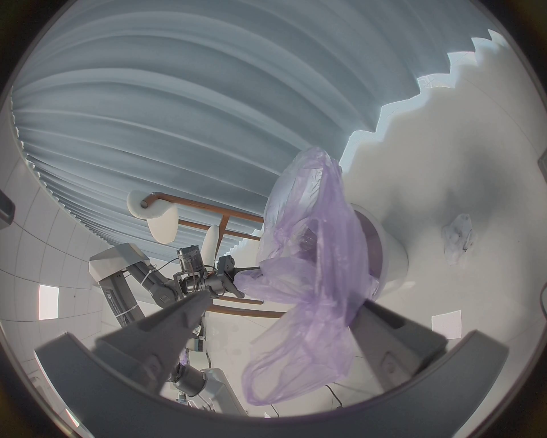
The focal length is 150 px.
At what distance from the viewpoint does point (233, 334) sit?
3.842 feet

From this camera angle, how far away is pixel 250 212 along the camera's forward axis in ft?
3.338

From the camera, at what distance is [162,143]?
55.6 centimetres

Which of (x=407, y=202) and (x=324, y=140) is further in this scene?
(x=324, y=140)

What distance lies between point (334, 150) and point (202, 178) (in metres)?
0.711

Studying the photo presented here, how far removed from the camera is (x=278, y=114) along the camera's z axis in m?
0.469

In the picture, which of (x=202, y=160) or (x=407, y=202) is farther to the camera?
(x=202, y=160)

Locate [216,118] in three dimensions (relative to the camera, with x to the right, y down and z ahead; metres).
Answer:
(-0.228, -0.409, 0.509)

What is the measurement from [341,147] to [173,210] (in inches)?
33.49

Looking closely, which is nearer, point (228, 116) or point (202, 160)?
point (228, 116)

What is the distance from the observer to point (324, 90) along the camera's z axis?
395 millimetres

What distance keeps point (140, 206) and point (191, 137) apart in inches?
13.29

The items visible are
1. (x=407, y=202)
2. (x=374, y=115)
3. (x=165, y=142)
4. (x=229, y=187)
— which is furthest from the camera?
(x=229, y=187)

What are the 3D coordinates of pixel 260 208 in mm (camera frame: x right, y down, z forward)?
(-84, -74, 1008)

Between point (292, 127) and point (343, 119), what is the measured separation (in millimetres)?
223

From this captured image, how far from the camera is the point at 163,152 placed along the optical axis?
58.2cm

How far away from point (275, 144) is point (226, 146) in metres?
0.217

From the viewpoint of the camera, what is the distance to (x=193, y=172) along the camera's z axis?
0.755 metres

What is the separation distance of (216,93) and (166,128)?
26.9cm

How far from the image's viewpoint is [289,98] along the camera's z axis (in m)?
0.446

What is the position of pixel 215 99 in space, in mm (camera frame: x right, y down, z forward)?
(-196, -407, 398)

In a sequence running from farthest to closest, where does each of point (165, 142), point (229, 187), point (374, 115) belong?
point (229, 187)
point (165, 142)
point (374, 115)

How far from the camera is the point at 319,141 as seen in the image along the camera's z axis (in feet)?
1.838
